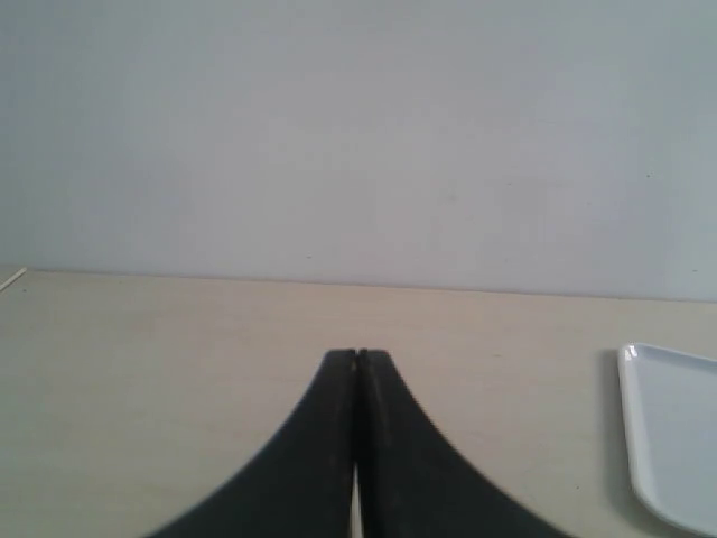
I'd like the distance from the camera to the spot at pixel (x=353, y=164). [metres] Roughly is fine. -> Approximately 0.65 metres.
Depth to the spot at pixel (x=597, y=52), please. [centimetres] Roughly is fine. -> Approximately 59 centimetres.
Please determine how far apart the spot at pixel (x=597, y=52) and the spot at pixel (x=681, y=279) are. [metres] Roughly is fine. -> Approximately 0.32 metres.
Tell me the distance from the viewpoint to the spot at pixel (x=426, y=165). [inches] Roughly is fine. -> Approximately 25 inches.
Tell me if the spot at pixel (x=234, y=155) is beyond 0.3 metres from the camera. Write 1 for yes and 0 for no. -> 1
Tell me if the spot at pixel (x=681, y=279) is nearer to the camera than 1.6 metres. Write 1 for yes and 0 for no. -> 1
